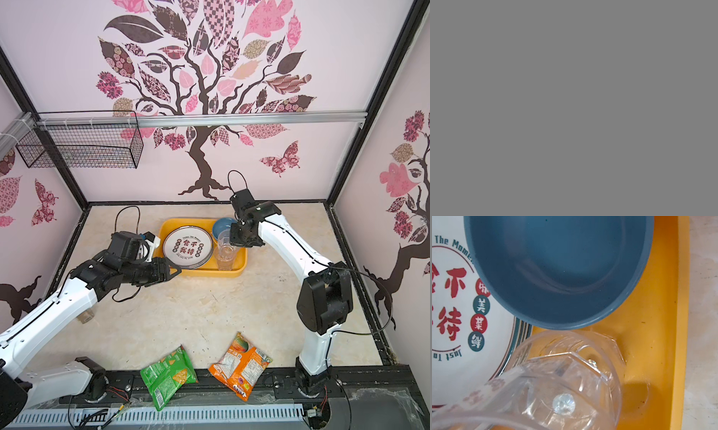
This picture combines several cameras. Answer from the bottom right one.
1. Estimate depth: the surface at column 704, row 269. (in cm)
22.3 centimetres.
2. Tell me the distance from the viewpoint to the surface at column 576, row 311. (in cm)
17.2 centimetres.
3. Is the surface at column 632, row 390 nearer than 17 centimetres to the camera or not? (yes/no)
No.
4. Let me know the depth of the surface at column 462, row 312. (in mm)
272 millimetres.
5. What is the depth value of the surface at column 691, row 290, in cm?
22.7 centimetres.
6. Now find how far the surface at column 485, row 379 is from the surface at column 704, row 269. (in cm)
22.3 centimetres.
